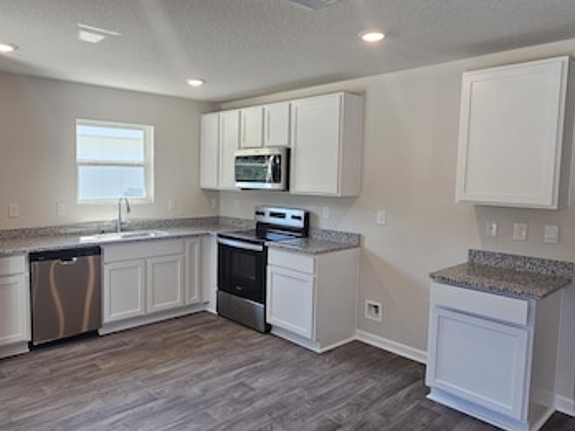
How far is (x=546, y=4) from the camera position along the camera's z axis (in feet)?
7.70

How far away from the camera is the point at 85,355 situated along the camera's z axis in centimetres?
360

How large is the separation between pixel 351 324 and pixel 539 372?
1.57 meters

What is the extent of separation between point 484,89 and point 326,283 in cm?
183

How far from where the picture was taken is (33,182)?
4001 mm

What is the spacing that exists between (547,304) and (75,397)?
2.98m

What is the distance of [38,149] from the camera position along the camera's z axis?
400 cm

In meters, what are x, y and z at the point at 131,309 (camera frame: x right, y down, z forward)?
(-1.45, 0.87, 4.21)

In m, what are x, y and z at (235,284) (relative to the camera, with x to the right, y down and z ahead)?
(-0.52, 0.67, 4.54)

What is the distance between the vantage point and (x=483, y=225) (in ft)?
11.3

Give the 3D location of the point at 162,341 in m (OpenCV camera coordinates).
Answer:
(-1.10, 1.09, 4.02)

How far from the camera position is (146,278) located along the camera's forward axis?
14.1 feet

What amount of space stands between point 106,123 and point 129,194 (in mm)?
766

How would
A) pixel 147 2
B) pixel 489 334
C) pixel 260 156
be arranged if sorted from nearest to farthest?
pixel 147 2 < pixel 489 334 < pixel 260 156

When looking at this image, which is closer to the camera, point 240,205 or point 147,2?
point 147,2

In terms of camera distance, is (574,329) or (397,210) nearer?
(574,329)

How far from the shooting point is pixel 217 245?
4701 millimetres

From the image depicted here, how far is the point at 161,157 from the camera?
16.2 ft

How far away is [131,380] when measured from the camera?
10.6ft

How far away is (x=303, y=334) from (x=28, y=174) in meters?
2.77

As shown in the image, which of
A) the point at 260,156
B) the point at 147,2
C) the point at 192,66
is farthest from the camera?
the point at 260,156

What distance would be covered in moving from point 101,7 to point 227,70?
1479 mm

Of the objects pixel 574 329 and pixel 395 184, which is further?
pixel 395 184
